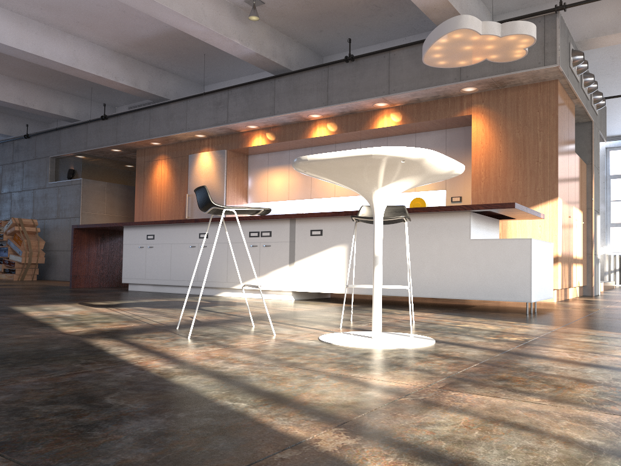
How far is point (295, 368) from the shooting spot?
2058mm

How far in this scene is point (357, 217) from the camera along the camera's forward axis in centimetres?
343

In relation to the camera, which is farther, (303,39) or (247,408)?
(303,39)

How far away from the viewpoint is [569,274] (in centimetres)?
705

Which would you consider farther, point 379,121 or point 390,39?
point 390,39

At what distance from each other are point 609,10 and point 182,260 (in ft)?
20.7

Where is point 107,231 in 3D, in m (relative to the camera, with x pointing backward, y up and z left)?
(-8.68, 0.21, 3.65)

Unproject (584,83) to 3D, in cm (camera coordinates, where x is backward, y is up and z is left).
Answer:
(-747, 224, -350)

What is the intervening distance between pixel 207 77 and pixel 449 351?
908cm

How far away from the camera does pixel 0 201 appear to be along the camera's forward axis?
13.0 m

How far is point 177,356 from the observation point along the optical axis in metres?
2.27

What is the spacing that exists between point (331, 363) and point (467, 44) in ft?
14.2

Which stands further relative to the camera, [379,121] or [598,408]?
[379,121]

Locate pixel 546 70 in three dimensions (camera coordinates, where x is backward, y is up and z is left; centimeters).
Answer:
(-626, 203, -248)

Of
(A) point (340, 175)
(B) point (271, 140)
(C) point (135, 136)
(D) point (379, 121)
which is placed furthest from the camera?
(C) point (135, 136)

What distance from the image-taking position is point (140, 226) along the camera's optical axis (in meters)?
7.51

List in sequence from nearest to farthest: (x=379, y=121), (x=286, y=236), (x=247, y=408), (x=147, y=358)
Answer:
(x=247, y=408) → (x=147, y=358) → (x=286, y=236) → (x=379, y=121)

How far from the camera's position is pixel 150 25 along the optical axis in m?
8.07

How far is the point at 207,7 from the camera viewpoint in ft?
22.9

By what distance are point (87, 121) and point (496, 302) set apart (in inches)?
354

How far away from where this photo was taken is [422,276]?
5.15 metres

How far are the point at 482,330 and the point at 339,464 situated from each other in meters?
2.53

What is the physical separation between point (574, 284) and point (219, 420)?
277 inches
